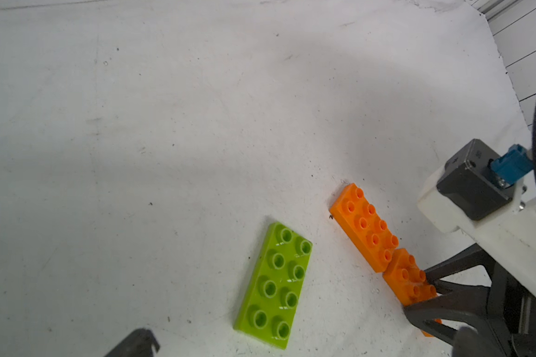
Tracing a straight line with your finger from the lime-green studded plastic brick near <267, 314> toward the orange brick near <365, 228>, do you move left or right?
right
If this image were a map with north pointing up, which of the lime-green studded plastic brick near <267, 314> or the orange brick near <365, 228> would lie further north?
the orange brick
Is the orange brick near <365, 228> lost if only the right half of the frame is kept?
no
